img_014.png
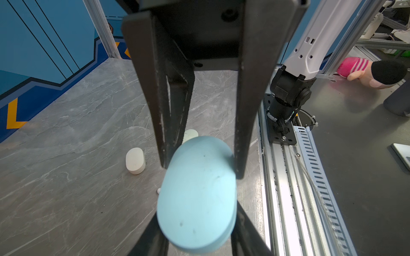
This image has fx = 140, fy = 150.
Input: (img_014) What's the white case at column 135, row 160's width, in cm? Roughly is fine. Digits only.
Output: 4
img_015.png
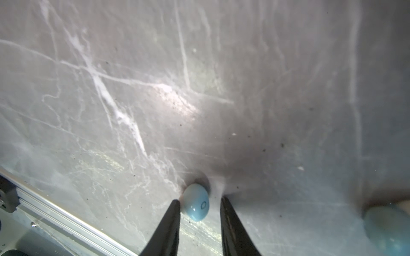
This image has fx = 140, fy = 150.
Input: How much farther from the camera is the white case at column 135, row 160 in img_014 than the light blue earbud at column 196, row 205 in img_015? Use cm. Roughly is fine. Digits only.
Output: 25
